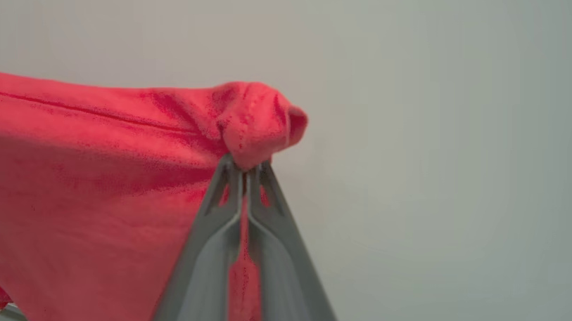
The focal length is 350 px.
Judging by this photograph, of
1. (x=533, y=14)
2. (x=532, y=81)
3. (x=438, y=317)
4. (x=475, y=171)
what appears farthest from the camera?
(x=438, y=317)

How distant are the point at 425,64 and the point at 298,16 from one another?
8.8cm

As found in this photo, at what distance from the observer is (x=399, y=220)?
0.312 metres

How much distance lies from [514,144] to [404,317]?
0.212 m

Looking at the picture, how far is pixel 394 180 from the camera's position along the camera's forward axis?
0.289 m

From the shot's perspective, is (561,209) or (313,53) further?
(561,209)

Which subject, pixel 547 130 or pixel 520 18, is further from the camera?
pixel 547 130

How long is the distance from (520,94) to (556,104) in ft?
0.080

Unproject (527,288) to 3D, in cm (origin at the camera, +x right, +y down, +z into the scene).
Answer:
(21.2, 11.3, 34.4)

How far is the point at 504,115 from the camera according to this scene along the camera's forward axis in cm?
25.2

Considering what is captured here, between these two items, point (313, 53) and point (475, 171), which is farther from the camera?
point (475, 171)

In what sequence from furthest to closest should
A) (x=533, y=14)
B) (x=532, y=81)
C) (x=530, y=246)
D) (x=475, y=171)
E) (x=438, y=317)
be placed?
1. (x=438, y=317)
2. (x=530, y=246)
3. (x=475, y=171)
4. (x=532, y=81)
5. (x=533, y=14)

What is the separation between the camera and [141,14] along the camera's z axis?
22.6 cm

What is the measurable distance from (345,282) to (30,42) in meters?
0.360

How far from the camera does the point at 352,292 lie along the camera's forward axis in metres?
0.369

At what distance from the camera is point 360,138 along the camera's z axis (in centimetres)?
27.0

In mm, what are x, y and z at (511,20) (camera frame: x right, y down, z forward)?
(133, -84, 217)

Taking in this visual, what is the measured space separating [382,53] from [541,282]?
25.9 cm

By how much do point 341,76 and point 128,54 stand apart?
0.525 feet

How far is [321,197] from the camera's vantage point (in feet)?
1.000

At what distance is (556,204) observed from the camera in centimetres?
29.0

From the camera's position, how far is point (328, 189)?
0.984 ft

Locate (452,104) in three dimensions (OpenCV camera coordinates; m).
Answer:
(0.112, -0.039, 0.250)
